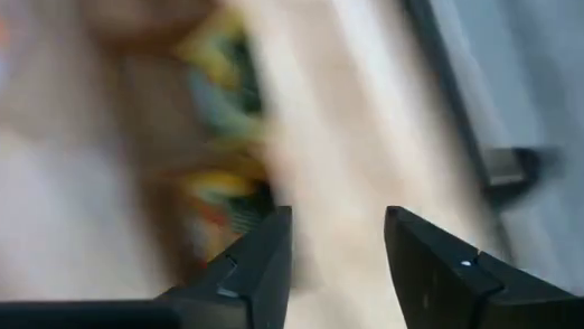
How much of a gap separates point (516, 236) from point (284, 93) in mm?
226

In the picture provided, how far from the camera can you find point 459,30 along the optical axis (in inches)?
11.09

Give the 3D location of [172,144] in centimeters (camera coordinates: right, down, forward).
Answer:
(-7.6, -1.3, 23.9)

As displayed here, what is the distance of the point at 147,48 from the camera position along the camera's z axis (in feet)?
0.761

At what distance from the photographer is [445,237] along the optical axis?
3.22 inches

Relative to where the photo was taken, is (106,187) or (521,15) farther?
(521,15)

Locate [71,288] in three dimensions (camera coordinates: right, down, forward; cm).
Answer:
(-13.6, 7.6, 23.0)

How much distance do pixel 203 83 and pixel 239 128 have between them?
0.043m

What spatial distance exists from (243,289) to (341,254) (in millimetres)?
224

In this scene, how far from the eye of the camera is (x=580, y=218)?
1.265ft

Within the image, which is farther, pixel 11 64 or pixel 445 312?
pixel 11 64

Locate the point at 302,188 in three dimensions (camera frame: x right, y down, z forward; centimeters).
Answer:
(0.8, 1.8, 26.7)

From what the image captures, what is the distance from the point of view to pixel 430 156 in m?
0.295

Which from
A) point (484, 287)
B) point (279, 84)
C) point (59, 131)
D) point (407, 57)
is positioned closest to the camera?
point (484, 287)

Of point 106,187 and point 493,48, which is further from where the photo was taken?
point 493,48

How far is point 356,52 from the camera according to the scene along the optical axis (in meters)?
0.277

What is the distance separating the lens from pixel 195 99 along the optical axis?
0.794 ft

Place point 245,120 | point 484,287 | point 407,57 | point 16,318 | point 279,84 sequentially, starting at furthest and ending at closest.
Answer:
1. point 407,57
2. point 279,84
3. point 245,120
4. point 484,287
5. point 16,318

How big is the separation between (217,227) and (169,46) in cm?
11.5

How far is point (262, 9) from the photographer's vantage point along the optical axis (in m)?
0.258

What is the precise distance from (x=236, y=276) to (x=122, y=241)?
0.655ft

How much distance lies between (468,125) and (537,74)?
0.152 meters

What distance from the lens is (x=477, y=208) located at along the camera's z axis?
308 mm
